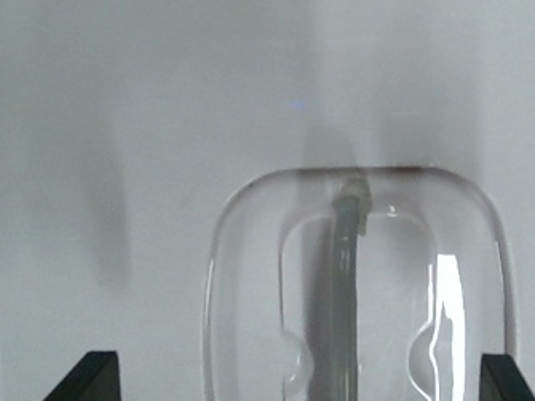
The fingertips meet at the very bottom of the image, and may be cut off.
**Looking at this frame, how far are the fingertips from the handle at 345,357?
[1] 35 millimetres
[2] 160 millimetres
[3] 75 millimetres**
1

